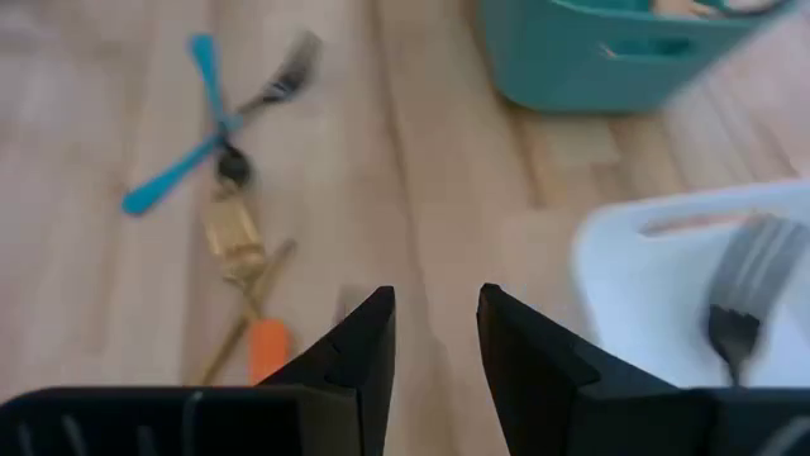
Looking from the bottom of the picture upward, is the dark metal fork at (768,242) seen later than the blue handle at (204,50)?
No.
To tow the blue handle at (204,50) closer to the centre of the photo, which side of it should the rope be tied to, left or right?
Right.
Suppose the picture is rotated 360 degrees. Which side of the gripper would the dark metal fork at (768,242) then be on, left or right?
Right.
Would the blue handle at (204,50) be in the half of this photo touching the neighbouring image if the neighbour went on the right?
No.
A list sorted from nearest to farthest from the camera puts the blue handle at (204,50) before the dark metal fork at (768,242). Is that order wrong or correct?
Wrong.
